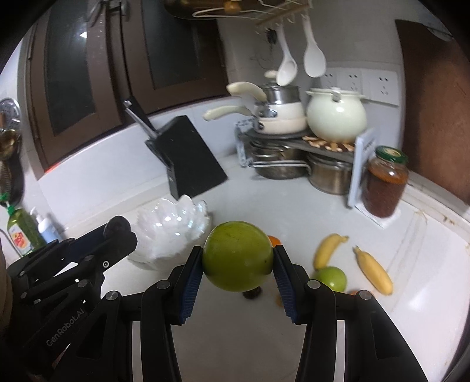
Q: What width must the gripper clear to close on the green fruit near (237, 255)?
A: 4 cm
